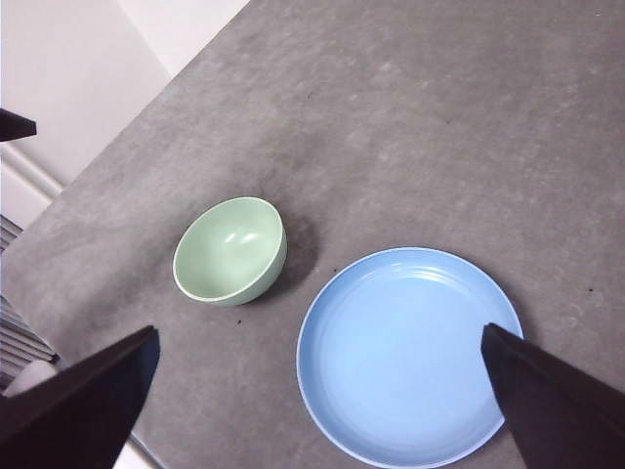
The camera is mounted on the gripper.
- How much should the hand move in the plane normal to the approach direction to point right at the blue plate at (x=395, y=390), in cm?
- right 6.6 cm and down 19.8 cm
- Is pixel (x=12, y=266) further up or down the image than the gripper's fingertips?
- up
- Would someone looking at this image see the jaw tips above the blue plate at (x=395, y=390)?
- yes
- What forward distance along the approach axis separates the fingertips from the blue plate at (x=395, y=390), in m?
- 0.208 m
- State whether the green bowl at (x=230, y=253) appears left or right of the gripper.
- left
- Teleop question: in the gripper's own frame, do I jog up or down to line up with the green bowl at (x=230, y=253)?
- down
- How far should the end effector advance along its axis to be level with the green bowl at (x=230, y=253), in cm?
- 40.0 cm
